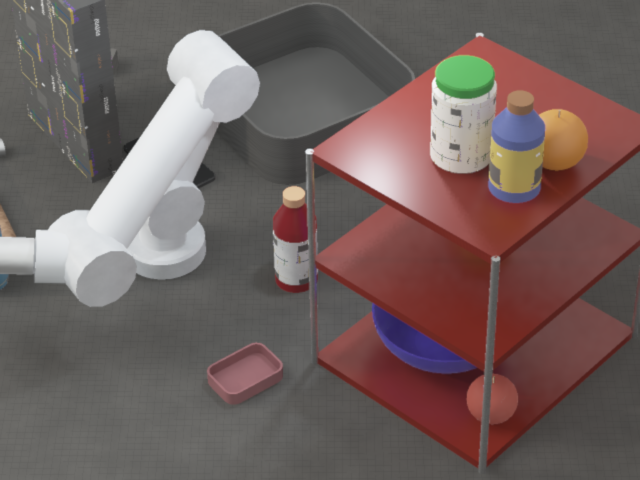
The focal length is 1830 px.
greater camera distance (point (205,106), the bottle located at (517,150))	Point (205,106)
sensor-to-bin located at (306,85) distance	2.92m
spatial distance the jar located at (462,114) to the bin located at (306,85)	0.83m
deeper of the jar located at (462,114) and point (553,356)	Point (553,356)
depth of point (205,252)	2.63m
